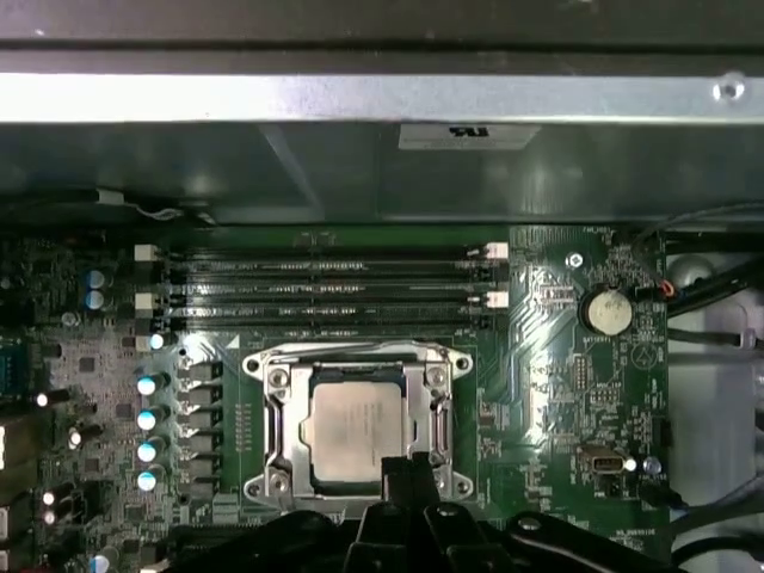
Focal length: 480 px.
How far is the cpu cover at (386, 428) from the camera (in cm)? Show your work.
Actual span ≈ 8.2 cm
Opposite edges: (265, 430), (452, 428)
Apparent span = √((452 - 265)² + (430 - 428)²) = 187 px
Depth = focal length · actual span / apparent span = 480 · 8.2 / 187 = 21.0 cm
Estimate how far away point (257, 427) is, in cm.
21.2
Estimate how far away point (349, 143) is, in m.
0.11
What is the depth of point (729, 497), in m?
0.17
